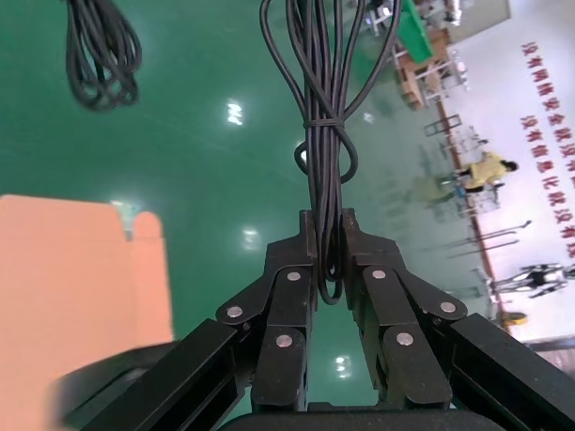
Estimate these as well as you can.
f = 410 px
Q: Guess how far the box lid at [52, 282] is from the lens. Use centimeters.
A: Somewhere near 44.7 cm.
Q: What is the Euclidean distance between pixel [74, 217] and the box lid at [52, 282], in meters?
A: Best guess: 0.079 m.
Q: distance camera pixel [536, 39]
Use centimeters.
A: I'd say 527.4 cm.
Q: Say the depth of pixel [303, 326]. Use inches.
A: The camera is 3.7 in from pixel [303, 326].
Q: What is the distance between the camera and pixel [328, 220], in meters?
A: Roughly 0.142 m.
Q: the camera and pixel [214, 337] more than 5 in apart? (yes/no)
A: no
